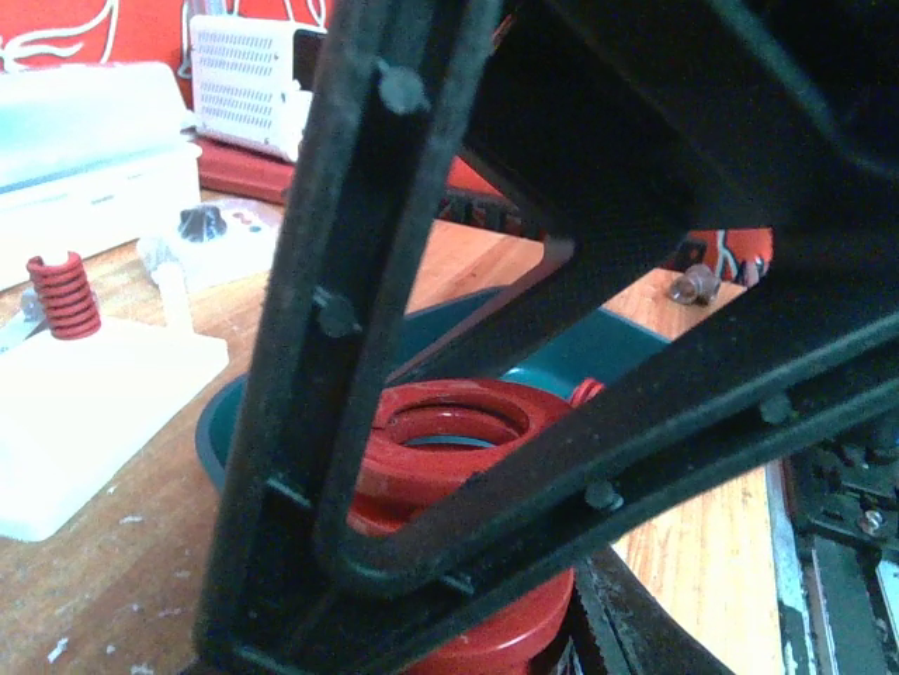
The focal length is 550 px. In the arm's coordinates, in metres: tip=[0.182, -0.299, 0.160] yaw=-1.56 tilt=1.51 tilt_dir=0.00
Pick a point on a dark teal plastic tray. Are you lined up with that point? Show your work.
Dark teal plastic tray: at (604, 345)
Where the gripper would land if lowered vertically: (463, 537)
Gap right in the image ≈ 0.095 m
Gap up in the image ≈ 0.237 m
Image right, in the arm's axes = (cos(yaw), sin(yaw)) = (cos(-1.56), sin(-1.56)) = (0.011, -1.000)
Image up, in the arm's axes = (-sin(yaw), cos(yaw)) = (1.000, 0.011)
Move = gap right · image right + gap up · image up = 0.095 · (0.011, -1.000) + 0.237 · (1.000, 0.011) = (0.238, -0.092) m
Target = tip + move = (0.182, -0.299) + (0.238, -0.092) = (0.420, -0.391) m
Distance to move = √(0.238² + (-0.092)²) = 0.255 m
Lined up (within 0.02 m)? 0.255 ≥ 0.02, so no
